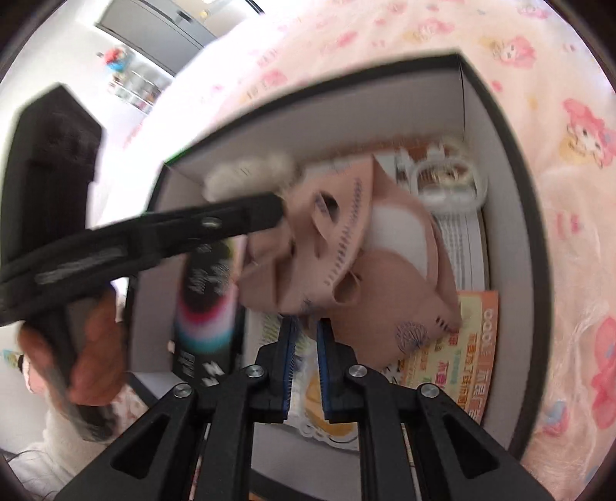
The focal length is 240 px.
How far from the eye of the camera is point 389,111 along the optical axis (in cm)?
13.6

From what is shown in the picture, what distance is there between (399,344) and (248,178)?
0.177 m

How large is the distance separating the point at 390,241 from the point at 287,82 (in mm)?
371

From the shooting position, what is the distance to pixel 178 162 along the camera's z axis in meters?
0.218

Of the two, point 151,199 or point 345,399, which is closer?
point 345,399

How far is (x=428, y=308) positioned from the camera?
10.6cm

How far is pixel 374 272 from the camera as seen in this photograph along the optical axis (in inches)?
4.33

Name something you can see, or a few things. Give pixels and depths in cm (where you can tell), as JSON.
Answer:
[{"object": "clear phone case", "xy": [447, 181]}, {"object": "orange leaflet", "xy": [458, 339], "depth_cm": 10.9}]

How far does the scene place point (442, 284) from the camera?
10.7 centimetres

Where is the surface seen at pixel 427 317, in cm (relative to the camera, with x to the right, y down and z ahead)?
(6.1, 2.7, 10.6)

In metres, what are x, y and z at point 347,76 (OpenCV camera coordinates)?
(0.026, -0.117, 0.114)

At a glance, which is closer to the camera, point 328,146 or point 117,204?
point 328,146

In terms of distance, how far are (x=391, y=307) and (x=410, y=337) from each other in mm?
20

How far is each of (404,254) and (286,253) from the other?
0.202 feet

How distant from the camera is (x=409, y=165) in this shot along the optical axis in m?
0.148

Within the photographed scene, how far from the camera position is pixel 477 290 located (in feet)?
0.364

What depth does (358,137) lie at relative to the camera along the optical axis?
0.167 meters

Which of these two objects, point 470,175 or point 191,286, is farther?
point 191,286
